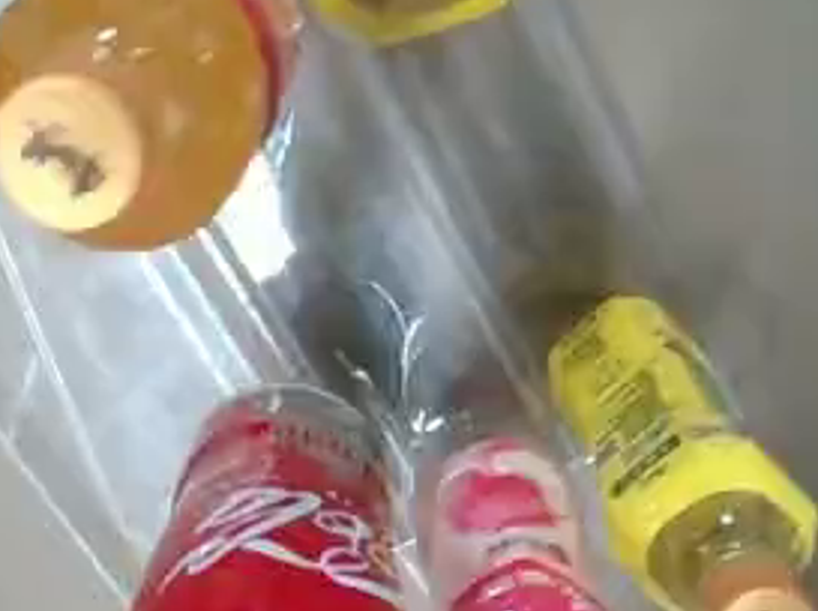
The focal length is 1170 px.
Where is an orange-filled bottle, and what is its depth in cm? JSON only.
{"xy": [133, 73], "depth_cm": 22.5}
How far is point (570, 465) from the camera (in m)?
0.51
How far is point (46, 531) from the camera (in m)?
0.60
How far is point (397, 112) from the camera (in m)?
0.50
